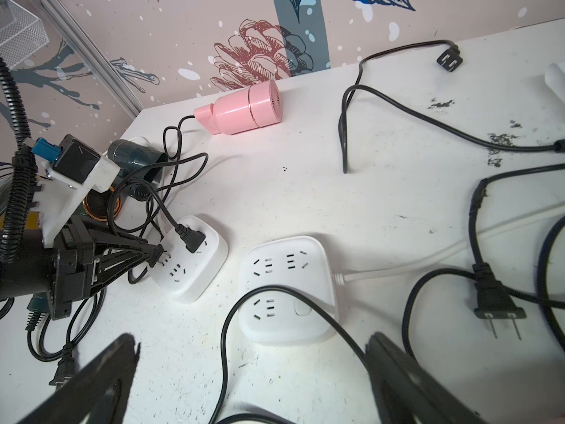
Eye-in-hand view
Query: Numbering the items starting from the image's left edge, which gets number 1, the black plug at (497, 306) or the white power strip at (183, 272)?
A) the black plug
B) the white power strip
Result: B)
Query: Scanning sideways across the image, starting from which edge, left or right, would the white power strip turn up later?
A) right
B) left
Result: A)
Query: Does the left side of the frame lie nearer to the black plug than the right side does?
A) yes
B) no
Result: B)
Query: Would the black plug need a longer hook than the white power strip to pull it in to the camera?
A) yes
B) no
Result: B)
